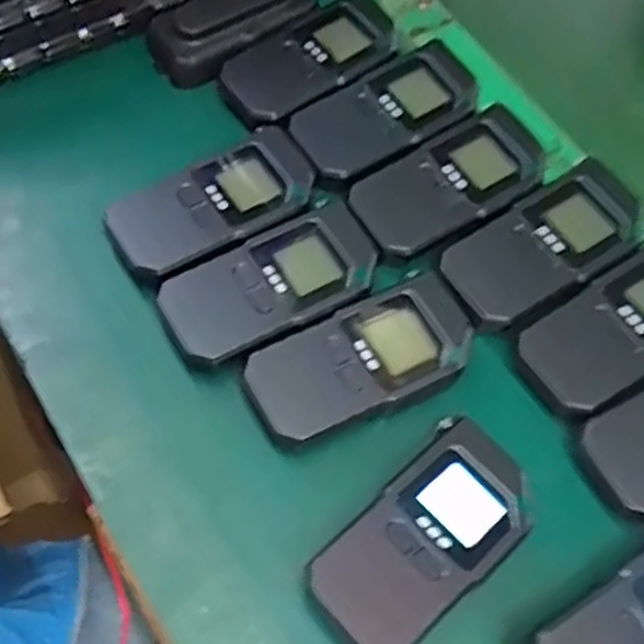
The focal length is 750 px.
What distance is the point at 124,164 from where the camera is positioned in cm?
43.6

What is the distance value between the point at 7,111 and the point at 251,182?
0.163 m

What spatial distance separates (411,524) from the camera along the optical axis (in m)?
0.331

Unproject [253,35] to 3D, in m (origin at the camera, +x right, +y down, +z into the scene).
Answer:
(-0.043, -0.174, 0.473)

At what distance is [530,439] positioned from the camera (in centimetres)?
38.5

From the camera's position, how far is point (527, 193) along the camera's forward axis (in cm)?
43.2

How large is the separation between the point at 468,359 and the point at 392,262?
0.217 ft

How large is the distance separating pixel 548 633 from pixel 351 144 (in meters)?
0.275

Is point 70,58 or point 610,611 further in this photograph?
point 70,58

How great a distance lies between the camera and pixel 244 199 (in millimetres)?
410

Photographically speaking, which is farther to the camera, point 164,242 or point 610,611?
point 164,242

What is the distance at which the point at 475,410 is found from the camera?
1.268 ft

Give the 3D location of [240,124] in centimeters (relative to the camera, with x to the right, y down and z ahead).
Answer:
(-4.8, -11.3, 44.3)

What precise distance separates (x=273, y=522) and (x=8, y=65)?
1.037 ft

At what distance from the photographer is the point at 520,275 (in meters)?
0.408

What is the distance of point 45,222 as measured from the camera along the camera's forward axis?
0.416 metres

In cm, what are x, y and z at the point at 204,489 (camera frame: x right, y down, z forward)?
(-5.6, 7.9, 34.9)

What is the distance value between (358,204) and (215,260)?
0.088m

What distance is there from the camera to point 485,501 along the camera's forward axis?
344mm

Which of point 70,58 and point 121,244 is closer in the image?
point 121,244

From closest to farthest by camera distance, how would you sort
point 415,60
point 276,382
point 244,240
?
point 276,382 < point 244,240 < point 415,60

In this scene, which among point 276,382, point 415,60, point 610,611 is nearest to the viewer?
point 610,611

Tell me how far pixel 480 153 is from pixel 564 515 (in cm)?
20.2
